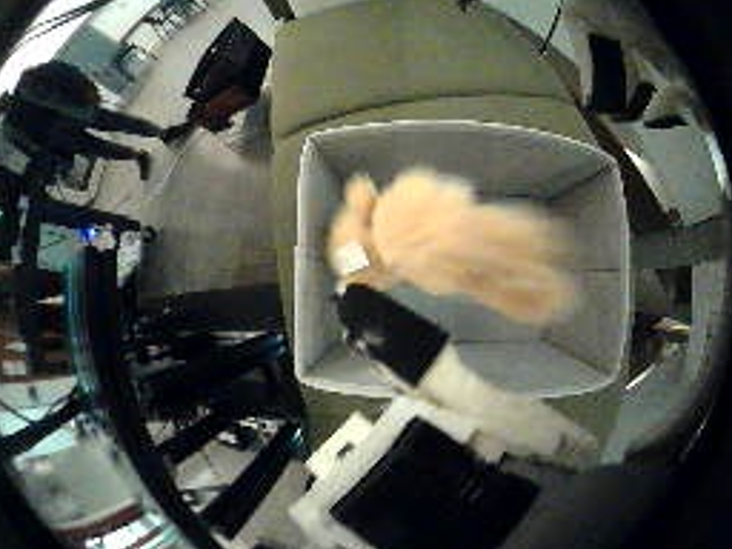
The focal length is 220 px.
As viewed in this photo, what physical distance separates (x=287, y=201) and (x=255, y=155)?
2.773ft

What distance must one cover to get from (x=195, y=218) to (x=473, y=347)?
1379mm

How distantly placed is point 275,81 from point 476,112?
19.54 inches

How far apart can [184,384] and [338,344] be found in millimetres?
208

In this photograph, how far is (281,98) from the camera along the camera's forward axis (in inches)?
15.65

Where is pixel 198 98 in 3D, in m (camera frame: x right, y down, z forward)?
(-0.741, -0.805, 0.603)

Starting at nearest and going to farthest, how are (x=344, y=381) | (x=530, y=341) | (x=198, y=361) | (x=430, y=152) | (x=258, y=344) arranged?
(x=344, y=381)
(x=430, y=152)
(x=198, y=361)
(x=530, y=341)
(x=258, y=344)

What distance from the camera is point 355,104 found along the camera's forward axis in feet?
1.21

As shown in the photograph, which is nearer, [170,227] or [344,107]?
[344,107]

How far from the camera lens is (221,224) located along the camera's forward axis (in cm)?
95.4

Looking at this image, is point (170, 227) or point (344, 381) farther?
point (170, 227)

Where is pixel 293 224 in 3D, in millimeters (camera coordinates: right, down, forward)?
(-134, -93, 378)

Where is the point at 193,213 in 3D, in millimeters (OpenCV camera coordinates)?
(-997, -352, 983)

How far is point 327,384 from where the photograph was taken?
0.586ft

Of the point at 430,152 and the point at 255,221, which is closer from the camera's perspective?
the point at 430,152

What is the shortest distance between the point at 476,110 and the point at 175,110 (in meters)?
2.34

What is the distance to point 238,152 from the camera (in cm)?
95.7

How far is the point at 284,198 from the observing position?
0.39 metres

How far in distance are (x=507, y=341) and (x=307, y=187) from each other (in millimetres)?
346

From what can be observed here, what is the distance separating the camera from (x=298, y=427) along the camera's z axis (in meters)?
0.45

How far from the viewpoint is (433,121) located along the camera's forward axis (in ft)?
0.54

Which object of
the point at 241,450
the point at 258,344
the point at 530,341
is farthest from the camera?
the point at 241,450

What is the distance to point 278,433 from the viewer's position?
417 mm
